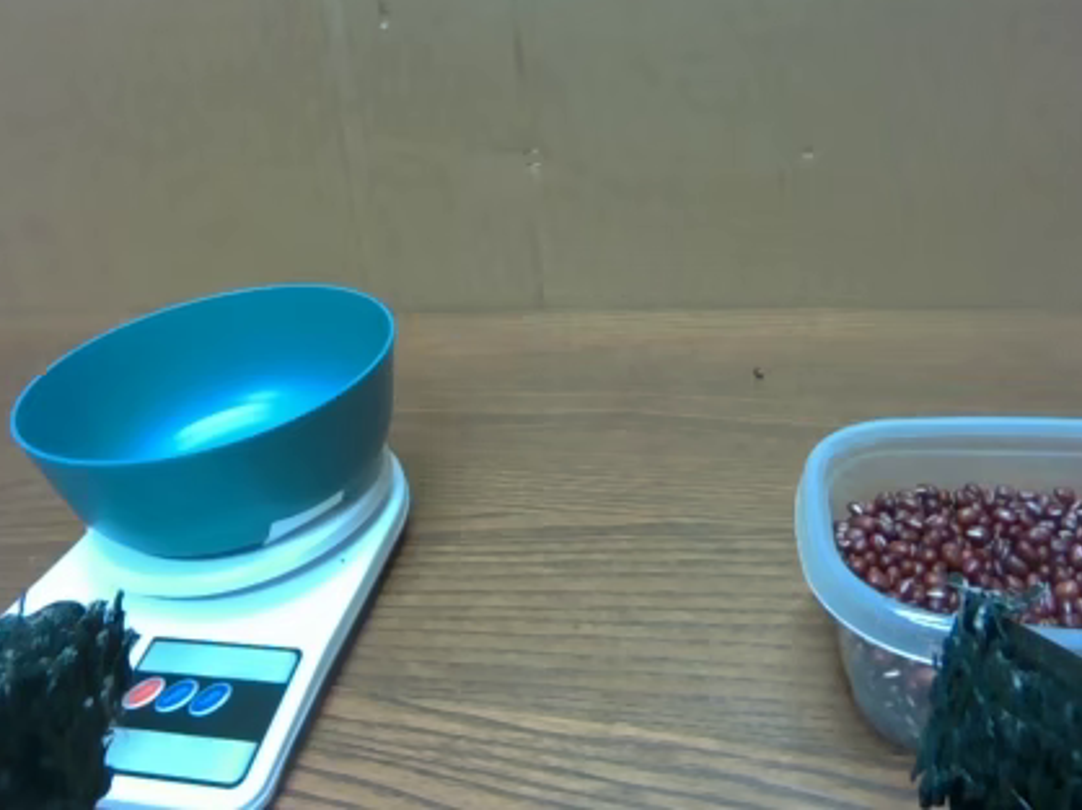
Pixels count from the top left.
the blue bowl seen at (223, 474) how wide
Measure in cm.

13.9 cm

